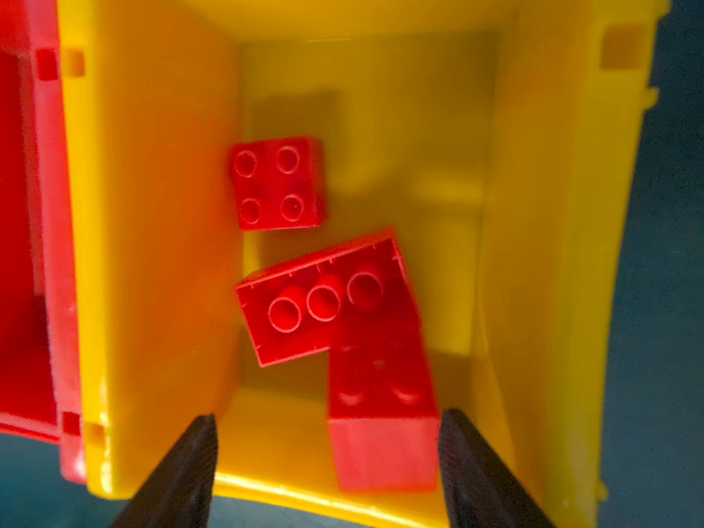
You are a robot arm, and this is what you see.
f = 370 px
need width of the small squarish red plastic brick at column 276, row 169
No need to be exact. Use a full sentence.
Width-wise, the small squarish red plastic brick at column 276, row 169 comes in at 34mm.

